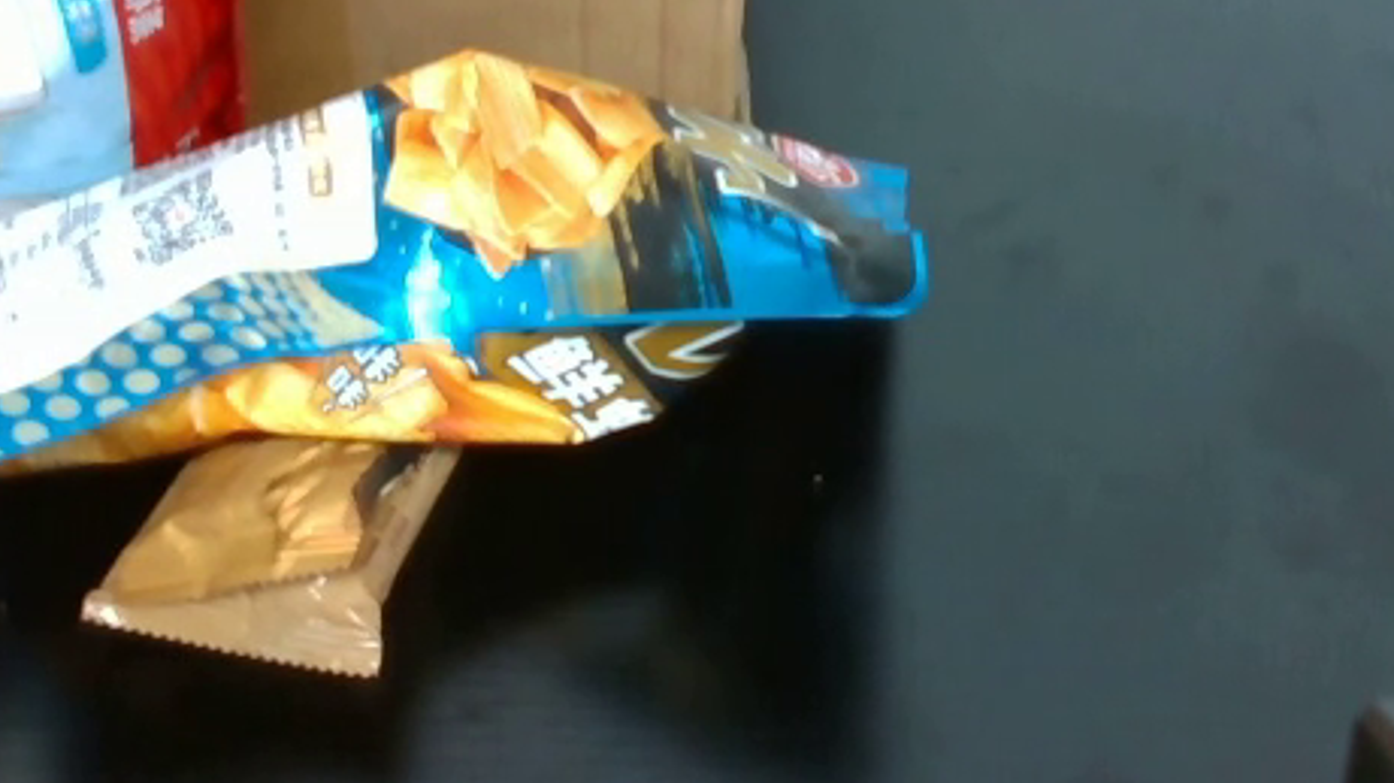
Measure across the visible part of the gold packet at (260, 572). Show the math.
True size ~ 4.3 cm
Edges: (244, 654), (288, 441)
Apparent size = sqrt((288 - 244)**2 + (654 - 441)**2) = 217 px
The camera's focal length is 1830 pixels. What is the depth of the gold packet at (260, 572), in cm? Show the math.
Distance from the camera = focal length * true size / apparent size = 1830 * 4.3 / 217 = 36.3 cm
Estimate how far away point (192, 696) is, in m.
0.362
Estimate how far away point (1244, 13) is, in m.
0.538
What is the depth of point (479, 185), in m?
0.374
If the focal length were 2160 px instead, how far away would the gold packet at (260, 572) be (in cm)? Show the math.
Distance from the camera = focal length * true size / apparent size = 2160 * 4.3 / 217 = 42.8 cm
